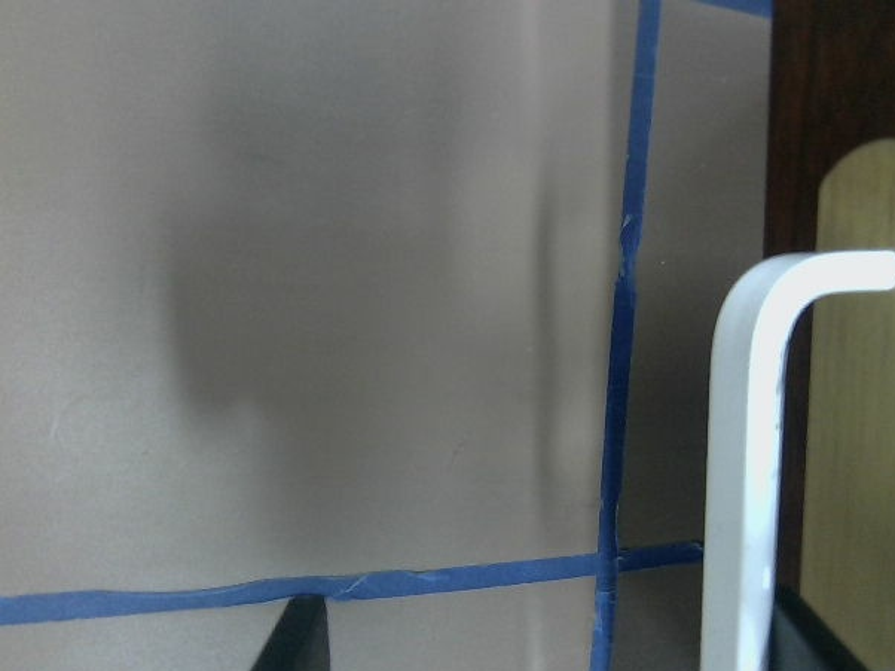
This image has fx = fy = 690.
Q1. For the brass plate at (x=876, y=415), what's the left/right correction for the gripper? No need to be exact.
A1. About 8 cm to the right, I think.

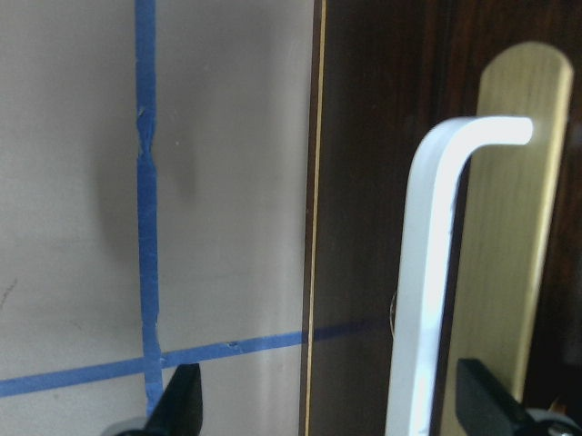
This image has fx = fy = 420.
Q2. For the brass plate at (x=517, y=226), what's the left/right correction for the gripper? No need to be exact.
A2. About 5 cm to the right, I think.

